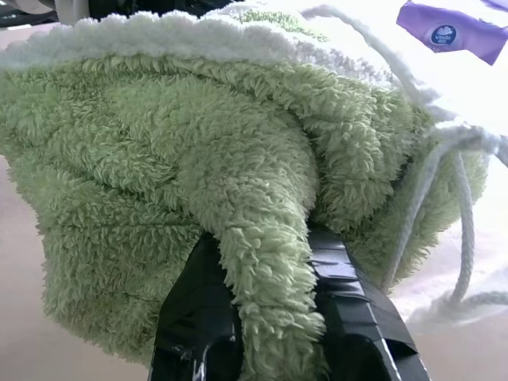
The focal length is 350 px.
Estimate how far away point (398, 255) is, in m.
0.083
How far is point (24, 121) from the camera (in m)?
0.080
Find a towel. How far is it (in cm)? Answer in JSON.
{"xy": [149, 130], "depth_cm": 7.7}
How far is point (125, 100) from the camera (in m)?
0.079
